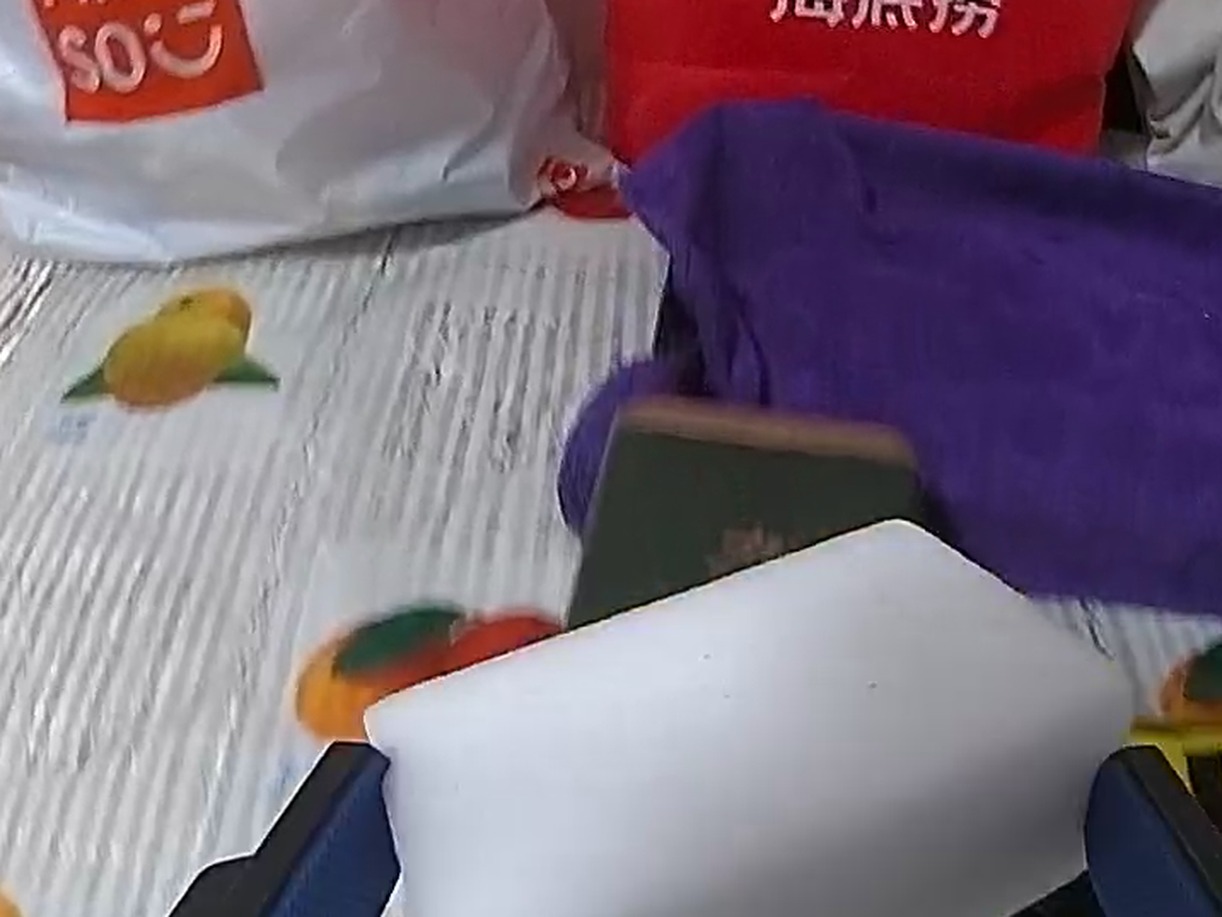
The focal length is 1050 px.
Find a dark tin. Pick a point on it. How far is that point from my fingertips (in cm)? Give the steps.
Where the fingertips would meet: pixel (742, 755), depth ≈ 13.1 cm
Dark tin: pixel (729, 509), depth ≈ 24.2 cm
Ahead = object depth - fingertip depth = 24.2 - 13.1 = 11.1 cm
Right of the fingertips ≈ -0.3 cm
Down from the fingertips ≈ -2.8 cm
Total distance = √(ahead² + right² + down²) = √(11.1² + (-0.3)² + (-2.8)²) = 11.5 cm
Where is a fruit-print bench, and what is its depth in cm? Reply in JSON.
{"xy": [115, 526], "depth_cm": 29.5}
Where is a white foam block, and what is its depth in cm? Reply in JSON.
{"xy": [763, 834], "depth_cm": 9.3}
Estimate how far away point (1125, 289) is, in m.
0.42
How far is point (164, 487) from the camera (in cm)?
30.7
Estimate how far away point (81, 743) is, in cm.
24.4
